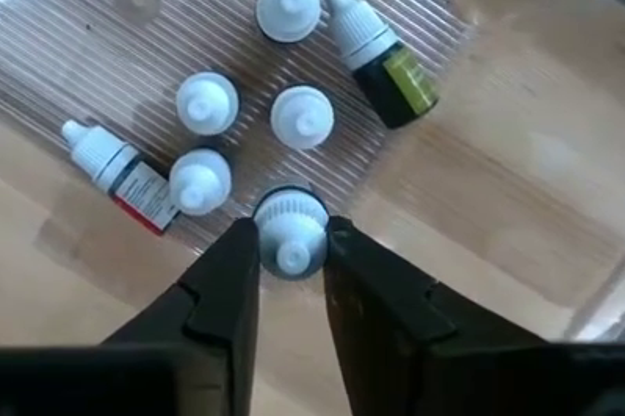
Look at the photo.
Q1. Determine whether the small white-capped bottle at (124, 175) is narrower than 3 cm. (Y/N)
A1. Y

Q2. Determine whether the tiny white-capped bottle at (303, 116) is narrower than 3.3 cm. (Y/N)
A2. Y

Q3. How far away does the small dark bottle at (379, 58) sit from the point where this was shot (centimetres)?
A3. 15.4

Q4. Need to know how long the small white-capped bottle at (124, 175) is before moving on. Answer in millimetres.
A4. 48

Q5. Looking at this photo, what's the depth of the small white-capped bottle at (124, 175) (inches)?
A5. 6.4

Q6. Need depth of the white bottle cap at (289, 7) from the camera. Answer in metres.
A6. 0.132

